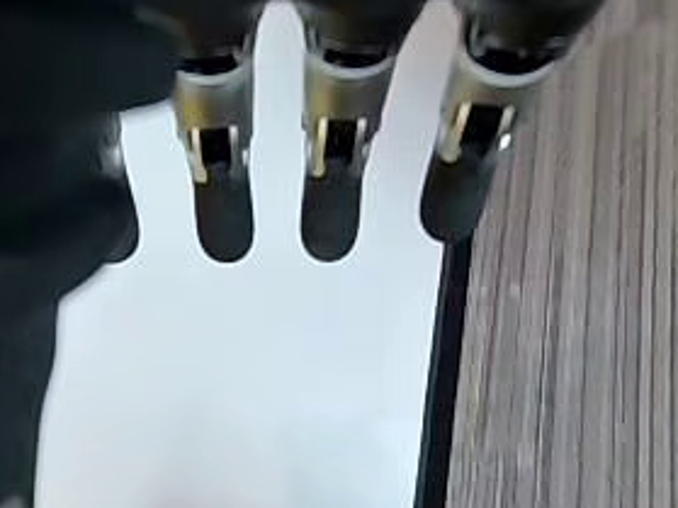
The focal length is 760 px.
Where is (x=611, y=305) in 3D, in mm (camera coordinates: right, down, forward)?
(240, 51, 753)

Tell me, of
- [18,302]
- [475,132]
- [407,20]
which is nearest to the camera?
[18,302]

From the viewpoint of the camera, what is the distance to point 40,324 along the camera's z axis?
2.51 inches

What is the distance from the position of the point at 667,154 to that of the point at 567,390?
0.241m

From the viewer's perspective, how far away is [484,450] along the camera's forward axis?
73.1cm

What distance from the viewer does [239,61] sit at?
0.133 m

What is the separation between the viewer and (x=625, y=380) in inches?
27.88

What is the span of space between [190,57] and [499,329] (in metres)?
0.706

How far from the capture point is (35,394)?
6.3 cm

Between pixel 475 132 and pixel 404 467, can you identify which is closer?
pixel 475 132

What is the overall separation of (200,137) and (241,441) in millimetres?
419

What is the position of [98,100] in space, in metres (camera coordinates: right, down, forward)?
(-0.020, -0.013, 0.063)

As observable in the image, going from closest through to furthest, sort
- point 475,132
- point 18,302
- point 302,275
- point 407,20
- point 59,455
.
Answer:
point 18,302 → point 407,20 → point 475,132 → point 59,455 → point 302,275

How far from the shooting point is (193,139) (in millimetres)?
159

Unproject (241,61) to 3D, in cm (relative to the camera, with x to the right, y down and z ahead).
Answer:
(-1.7, -3.1, 13.4)

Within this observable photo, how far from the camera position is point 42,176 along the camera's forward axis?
0.060 meters

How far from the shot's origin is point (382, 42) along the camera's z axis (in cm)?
12.6

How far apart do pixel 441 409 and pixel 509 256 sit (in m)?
0.171

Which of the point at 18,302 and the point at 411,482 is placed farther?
the point at 411,482

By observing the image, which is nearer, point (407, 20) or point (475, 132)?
point (407, 20)

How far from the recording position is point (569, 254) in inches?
31.49

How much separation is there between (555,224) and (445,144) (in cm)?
68.4

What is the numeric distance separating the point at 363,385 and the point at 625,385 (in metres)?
0.219
